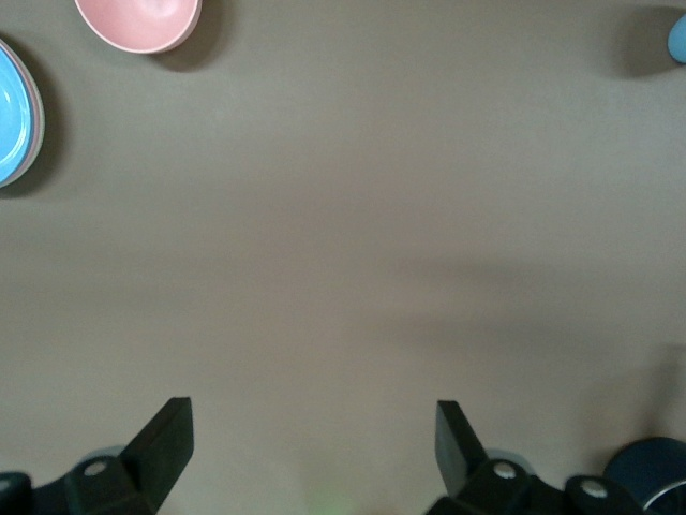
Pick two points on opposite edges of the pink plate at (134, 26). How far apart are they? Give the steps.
True span: about 11.4 cm
Edges: (90, 26), (194, 26)
Apparent span = 194 - 90 = 104 px
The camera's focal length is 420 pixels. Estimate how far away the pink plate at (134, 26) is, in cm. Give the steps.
Distance = focal length * true span / apparent span = 420 * 11.4 / 104 = 46.0 cm
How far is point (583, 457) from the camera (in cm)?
61.8
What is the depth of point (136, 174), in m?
0.531
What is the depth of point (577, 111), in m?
0.503
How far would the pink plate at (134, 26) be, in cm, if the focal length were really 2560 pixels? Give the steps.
Distance = focal length * true span / apparent span = 2560 * 11.4 / 104 = 280.6 cm
